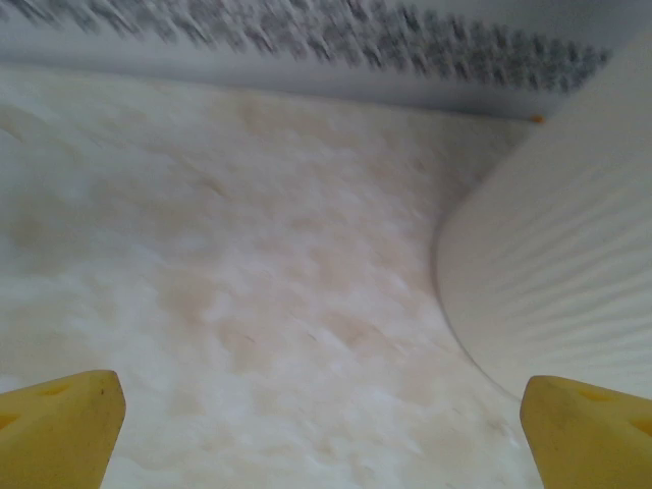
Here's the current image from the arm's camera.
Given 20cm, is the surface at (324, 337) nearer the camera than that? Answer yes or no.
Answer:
No
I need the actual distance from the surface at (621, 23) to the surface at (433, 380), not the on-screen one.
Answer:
45.5cm
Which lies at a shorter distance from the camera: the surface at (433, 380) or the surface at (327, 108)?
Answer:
The surface at (433, 380)
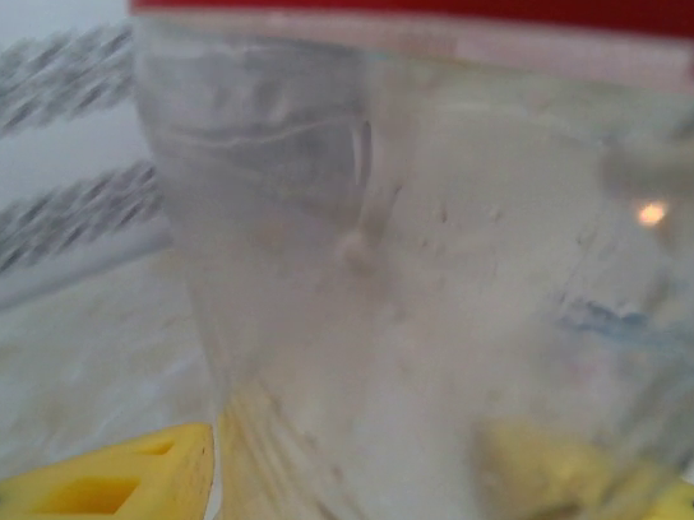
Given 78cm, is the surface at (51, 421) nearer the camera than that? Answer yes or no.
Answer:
Yes
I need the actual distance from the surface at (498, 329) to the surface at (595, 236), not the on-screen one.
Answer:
7.5cm
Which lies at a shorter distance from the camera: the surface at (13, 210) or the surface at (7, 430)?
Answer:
The surface at (7, 430)
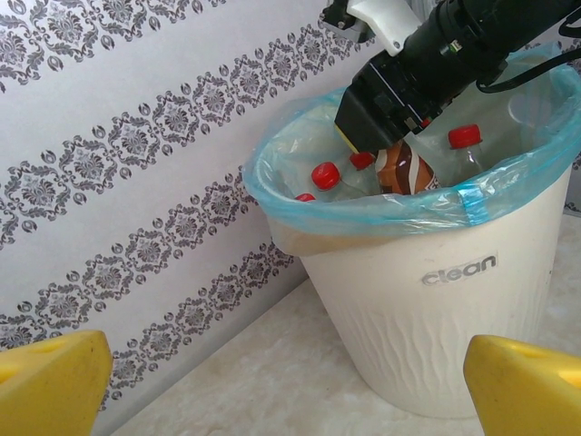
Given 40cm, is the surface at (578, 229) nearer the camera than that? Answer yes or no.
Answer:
No
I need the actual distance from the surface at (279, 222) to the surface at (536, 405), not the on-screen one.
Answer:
21.2cm
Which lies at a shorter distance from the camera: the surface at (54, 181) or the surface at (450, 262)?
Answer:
The surface at (450, 262)
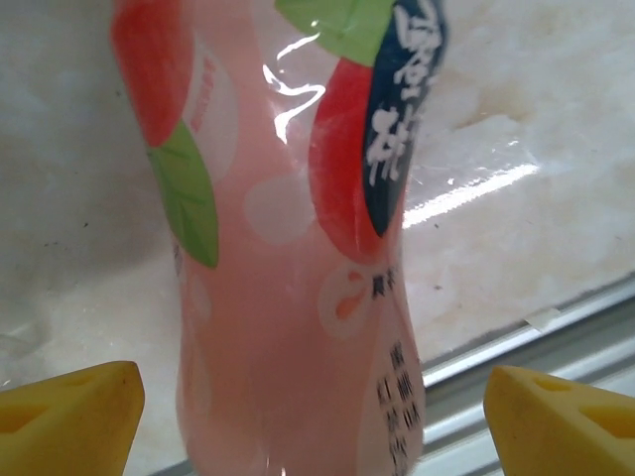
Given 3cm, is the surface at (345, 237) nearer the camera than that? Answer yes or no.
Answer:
No
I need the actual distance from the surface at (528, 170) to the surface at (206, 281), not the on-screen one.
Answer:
11.5cm
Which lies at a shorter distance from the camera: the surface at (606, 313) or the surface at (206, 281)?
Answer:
The surface at (206, 281)
